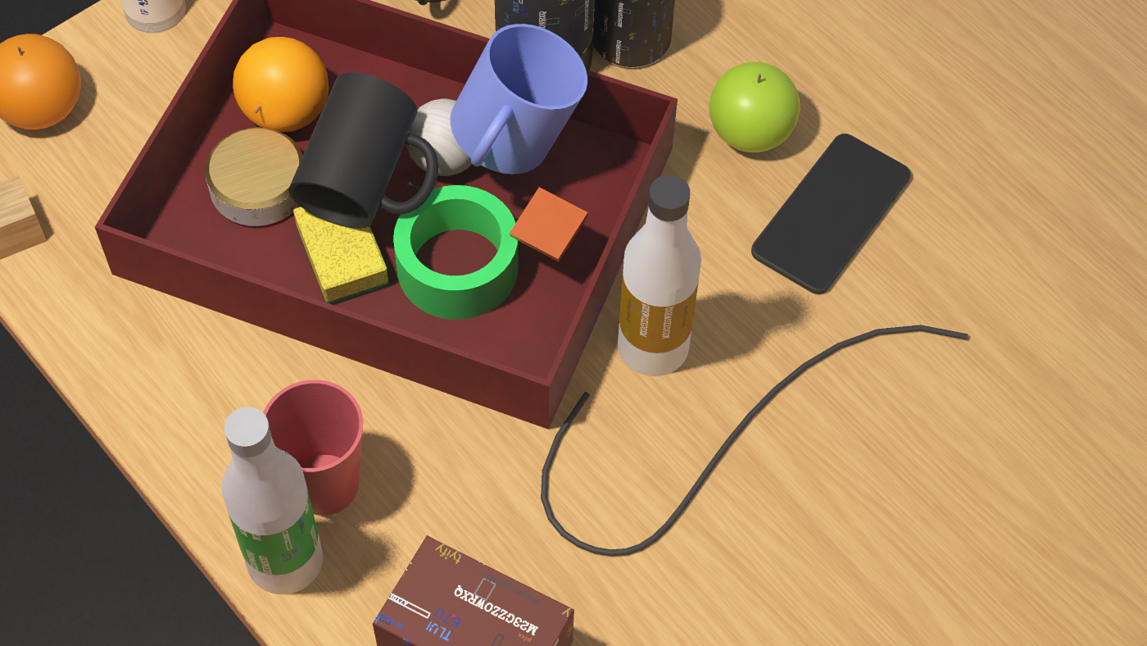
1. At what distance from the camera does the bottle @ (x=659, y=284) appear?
4.8 feet
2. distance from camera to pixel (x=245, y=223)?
5.4 feet
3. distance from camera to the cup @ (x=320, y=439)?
5.0 feet
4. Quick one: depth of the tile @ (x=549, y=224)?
5.2 feet
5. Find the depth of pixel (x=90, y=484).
7.6 feet
